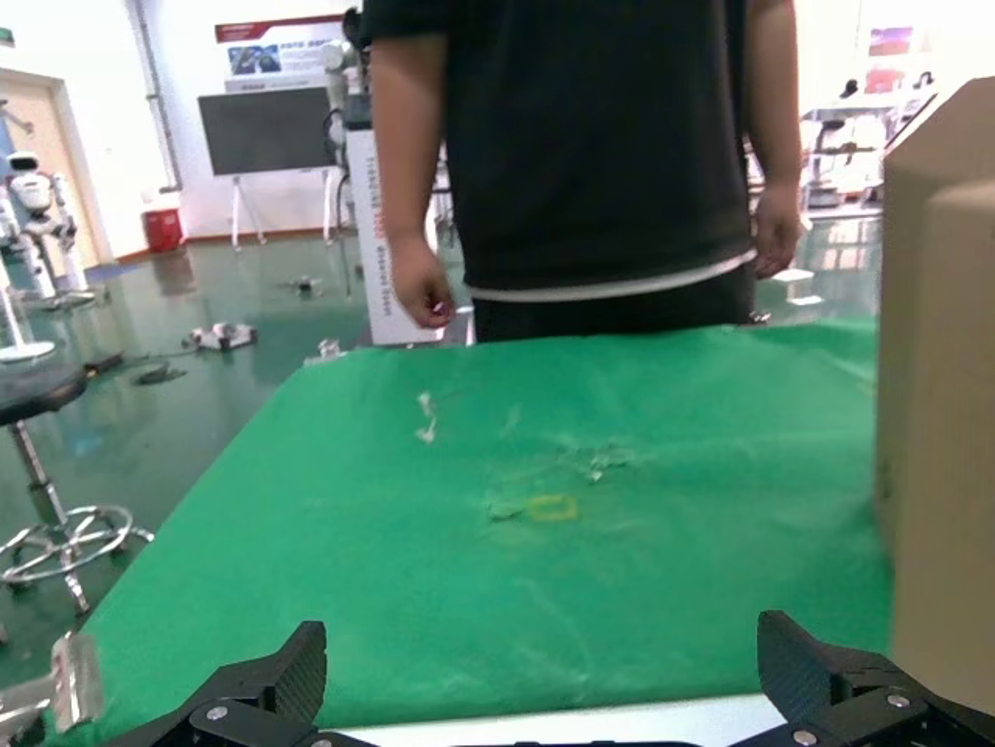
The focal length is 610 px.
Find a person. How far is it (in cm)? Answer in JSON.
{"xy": [591, 156], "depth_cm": 75.5}
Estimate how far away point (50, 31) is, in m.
5.11
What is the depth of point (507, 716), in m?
0.31
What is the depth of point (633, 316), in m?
0.85
